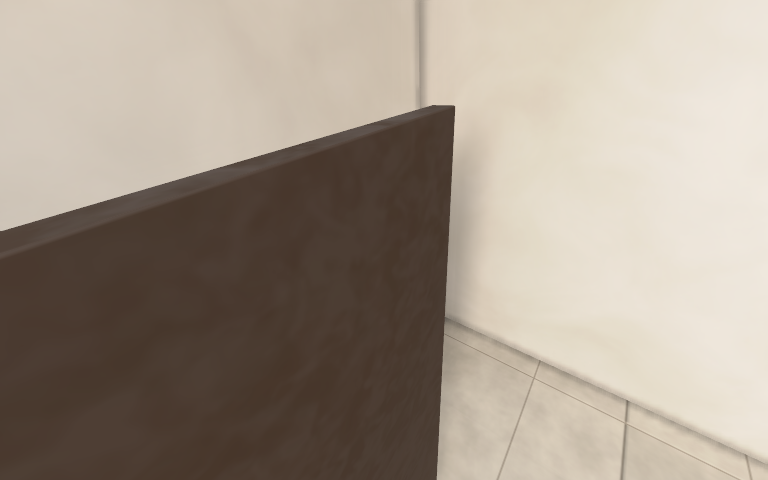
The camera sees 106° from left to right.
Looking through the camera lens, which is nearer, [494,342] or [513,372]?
[513,372]

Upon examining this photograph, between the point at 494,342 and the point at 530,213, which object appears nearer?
the point at 530,213

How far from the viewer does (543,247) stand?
102.3cm

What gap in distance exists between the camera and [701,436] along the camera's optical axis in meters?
0.975

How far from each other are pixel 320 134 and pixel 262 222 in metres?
0.645

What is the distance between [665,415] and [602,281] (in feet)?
1.849

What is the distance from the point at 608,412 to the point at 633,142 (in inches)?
37.39

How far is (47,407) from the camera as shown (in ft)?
0.385

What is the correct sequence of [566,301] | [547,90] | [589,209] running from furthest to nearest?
1. [566,301]
2. [589,209]
3. [547,90]

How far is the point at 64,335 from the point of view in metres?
0.115

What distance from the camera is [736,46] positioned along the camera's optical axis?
1.936ft

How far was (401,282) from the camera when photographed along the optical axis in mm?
331

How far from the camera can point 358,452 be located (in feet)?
1.187

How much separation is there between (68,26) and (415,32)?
854mm

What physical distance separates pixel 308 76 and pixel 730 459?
66.21 inches

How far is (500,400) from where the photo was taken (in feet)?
3.688

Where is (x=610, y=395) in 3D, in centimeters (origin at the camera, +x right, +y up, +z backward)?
(86.6, -59.4, -111.0)

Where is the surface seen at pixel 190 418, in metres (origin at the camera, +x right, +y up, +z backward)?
(-0.112, -0.104, -0.168)

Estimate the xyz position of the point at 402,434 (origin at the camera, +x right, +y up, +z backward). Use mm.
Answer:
(30, -320, -478)

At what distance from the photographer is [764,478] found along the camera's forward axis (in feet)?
2.859

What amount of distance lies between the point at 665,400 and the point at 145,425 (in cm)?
146.3

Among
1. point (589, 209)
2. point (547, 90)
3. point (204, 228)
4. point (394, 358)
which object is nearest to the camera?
point (204, 228)

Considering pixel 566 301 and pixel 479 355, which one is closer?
pixel 566 301
